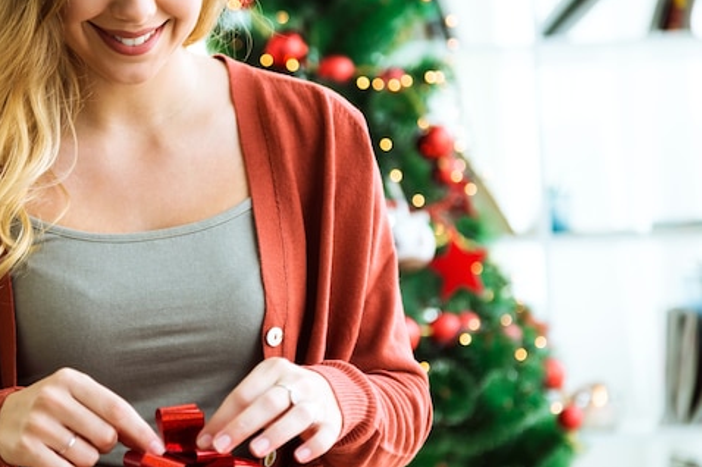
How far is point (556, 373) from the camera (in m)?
2.732
